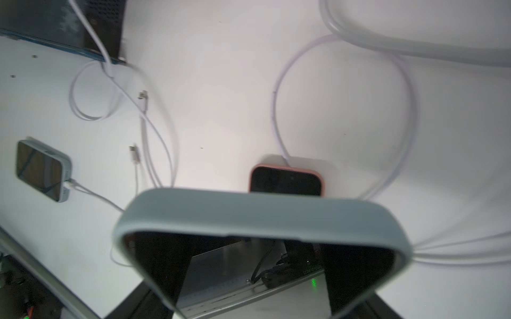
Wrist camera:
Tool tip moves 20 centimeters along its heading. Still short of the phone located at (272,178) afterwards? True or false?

false

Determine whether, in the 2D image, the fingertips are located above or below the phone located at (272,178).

below

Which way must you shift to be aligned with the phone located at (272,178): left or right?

right

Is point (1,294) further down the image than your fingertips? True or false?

true

